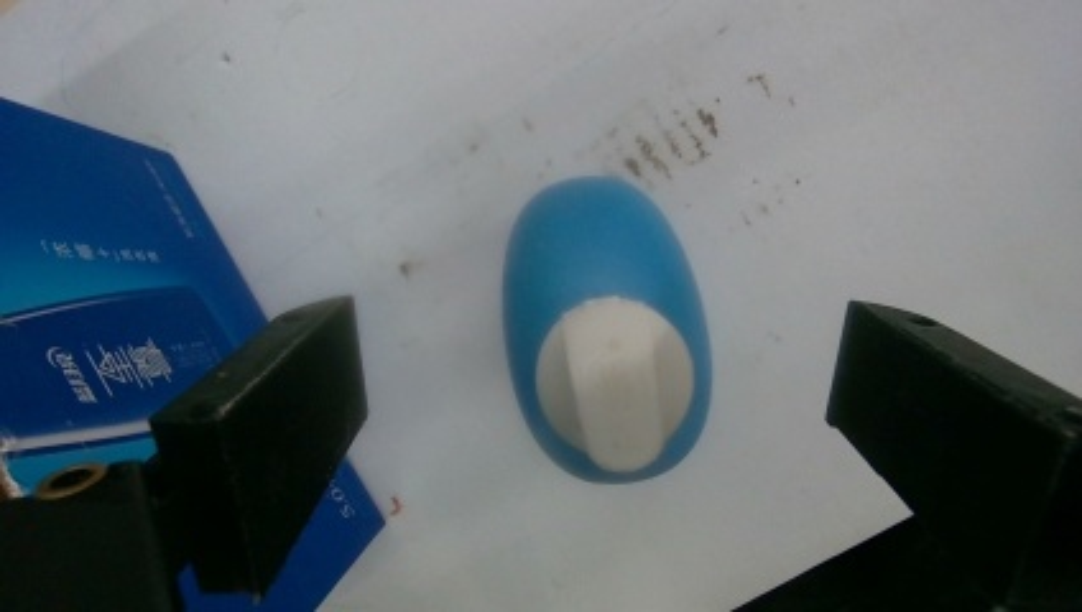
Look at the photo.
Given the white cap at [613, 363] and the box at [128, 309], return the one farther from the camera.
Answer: the box
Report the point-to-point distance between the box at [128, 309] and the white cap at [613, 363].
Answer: Roughly 0.215 m.
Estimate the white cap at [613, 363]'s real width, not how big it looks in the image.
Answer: It's about 0.031 m across.
